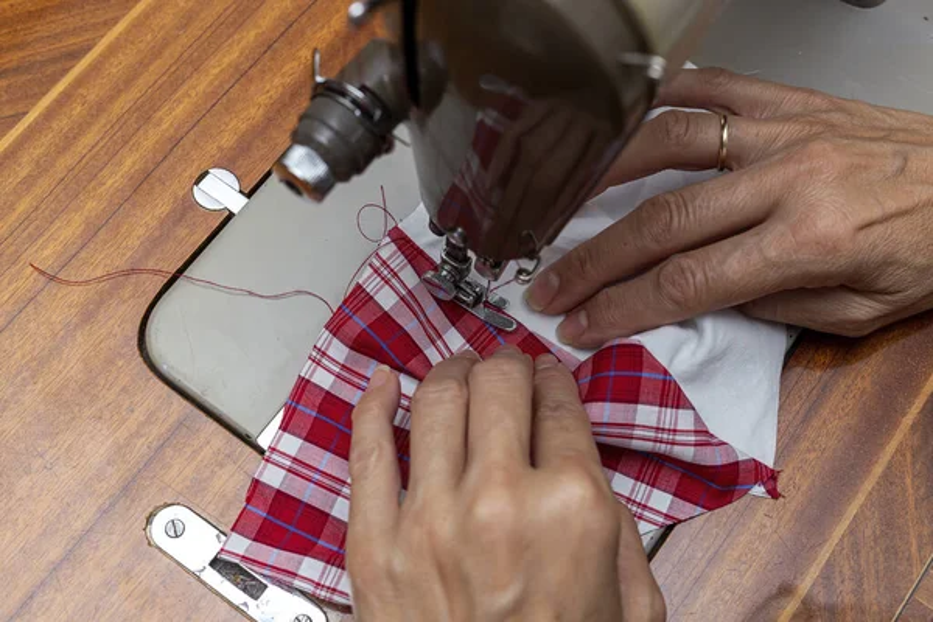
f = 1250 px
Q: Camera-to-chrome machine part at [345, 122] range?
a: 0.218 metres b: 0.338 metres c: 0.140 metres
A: b
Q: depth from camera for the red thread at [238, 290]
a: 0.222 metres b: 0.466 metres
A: b
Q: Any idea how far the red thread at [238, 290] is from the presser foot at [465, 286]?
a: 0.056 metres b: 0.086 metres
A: b
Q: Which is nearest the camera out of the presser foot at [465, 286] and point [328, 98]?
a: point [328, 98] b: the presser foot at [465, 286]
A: a
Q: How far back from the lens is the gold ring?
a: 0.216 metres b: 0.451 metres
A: b
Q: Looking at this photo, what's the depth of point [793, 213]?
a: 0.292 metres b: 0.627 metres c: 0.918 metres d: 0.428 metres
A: d
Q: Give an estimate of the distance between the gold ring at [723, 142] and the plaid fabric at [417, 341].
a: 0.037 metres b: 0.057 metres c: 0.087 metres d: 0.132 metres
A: d
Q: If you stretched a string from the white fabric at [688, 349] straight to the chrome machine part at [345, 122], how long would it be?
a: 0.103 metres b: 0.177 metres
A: b
